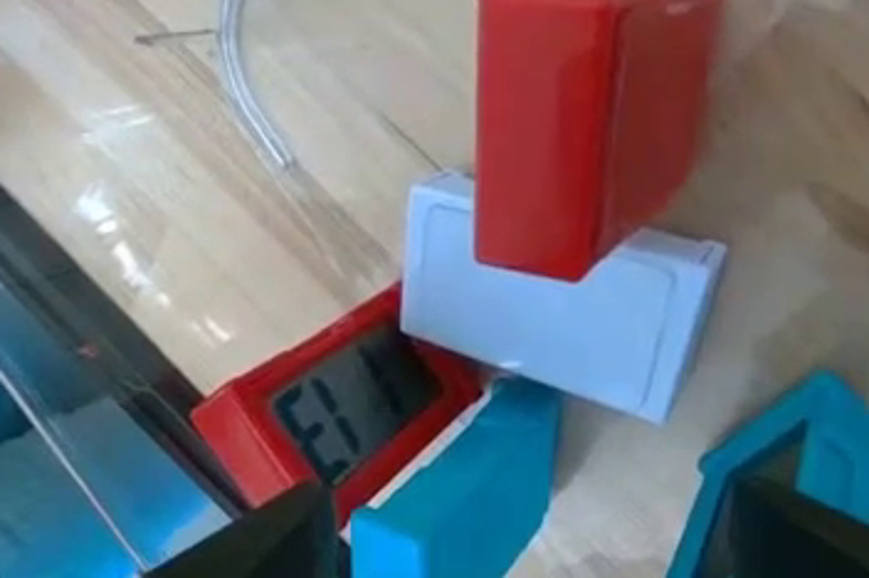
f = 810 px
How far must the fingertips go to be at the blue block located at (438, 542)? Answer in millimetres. 39 millimetres.
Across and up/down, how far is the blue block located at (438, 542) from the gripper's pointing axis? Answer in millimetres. Left 15 millimetres / down 23 millimetres.
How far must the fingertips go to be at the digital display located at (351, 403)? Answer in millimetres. 73 millimetres.
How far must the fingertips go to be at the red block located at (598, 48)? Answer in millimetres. 59 millimetres.
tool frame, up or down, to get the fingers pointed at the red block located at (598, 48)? Up.
